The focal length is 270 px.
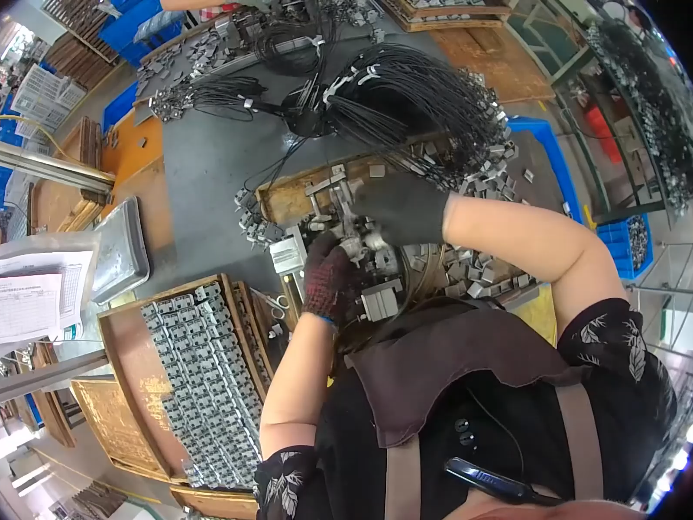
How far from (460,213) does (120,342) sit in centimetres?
75.8

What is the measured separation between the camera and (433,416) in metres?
0.177

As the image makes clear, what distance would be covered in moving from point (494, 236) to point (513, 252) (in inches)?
1.23

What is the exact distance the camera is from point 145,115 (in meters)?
0.583

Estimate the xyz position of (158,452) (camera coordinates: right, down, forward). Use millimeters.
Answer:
(-512, 537, 451)

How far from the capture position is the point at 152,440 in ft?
1.468

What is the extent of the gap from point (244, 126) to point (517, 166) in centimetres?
72.5

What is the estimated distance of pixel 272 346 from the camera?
1.776ft

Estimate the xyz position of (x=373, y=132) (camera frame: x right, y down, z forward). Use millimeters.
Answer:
(51, -227, 437)

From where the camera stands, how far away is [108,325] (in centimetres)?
45.9

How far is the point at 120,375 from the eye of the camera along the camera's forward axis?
454 mm

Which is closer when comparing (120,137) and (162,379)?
(162,379)

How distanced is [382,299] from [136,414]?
0.708 metres

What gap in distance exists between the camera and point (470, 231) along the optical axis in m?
0.274

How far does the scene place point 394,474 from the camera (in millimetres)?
158

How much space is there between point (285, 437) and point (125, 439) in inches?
37.80

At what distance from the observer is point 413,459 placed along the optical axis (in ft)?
0.539

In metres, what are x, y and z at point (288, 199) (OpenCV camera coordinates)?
(-0.125, -0.132, 0.560)

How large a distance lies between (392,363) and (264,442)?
22.7cm
